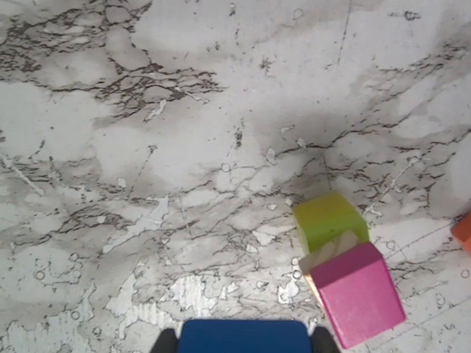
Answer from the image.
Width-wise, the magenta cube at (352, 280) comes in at 29 millimetres.
